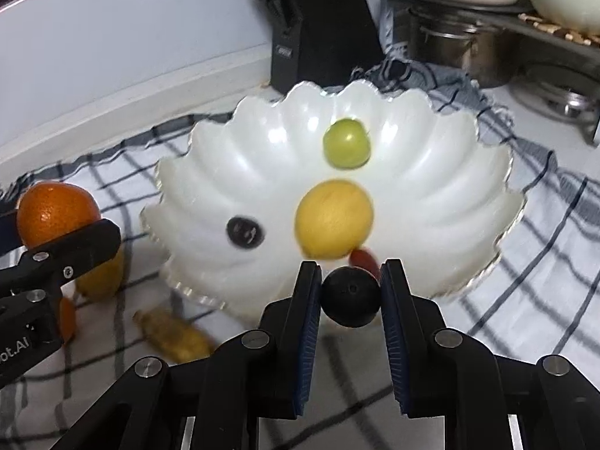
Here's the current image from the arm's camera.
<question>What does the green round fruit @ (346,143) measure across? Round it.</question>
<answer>5 centimeters</answer>
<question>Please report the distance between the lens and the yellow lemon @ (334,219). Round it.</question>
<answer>24 centimeters</answer>
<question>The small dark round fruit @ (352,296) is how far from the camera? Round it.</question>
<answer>11 centimeters</answer>
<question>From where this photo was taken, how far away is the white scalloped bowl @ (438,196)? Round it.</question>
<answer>32 centimeters</answer>
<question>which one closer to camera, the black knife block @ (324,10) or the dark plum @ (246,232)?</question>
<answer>the dark plum</answer>
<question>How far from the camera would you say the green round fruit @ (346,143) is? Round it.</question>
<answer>34 centimeters</answer>
